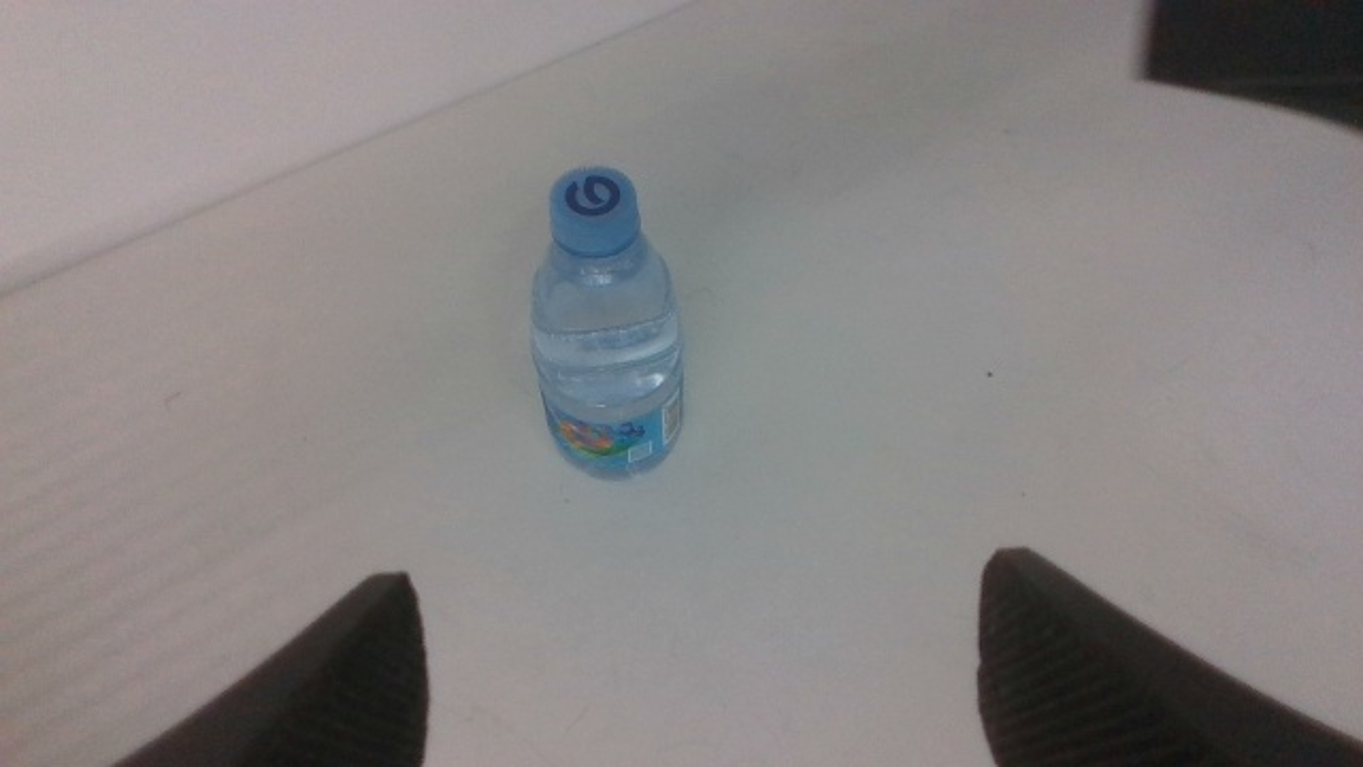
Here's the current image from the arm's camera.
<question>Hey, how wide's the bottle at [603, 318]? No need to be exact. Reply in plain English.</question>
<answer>That'd be about 6 centimetres.</answer>
